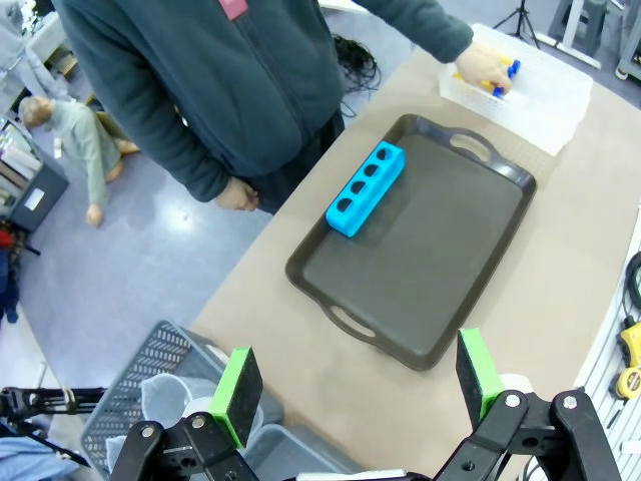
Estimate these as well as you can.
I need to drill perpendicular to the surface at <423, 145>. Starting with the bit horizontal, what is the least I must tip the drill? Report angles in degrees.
89
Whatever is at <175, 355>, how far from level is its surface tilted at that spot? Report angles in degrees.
88
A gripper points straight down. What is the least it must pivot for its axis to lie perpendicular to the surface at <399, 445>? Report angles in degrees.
0
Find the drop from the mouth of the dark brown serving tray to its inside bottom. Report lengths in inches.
0.9
